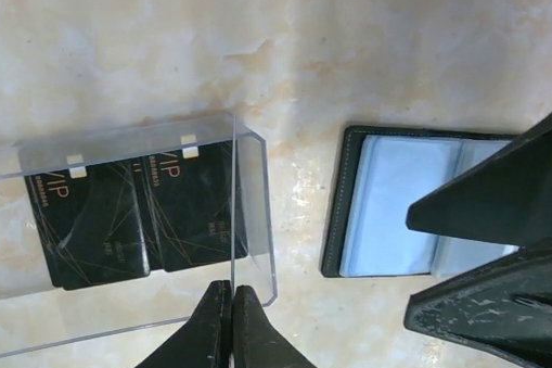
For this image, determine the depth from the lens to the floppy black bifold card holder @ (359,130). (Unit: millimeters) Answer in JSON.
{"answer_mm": 286}
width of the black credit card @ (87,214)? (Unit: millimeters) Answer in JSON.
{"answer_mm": 58}
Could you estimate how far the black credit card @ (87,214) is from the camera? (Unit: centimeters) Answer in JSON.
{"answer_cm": 27.2}
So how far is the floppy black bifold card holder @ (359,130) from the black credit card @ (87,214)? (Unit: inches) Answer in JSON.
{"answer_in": 6.7}
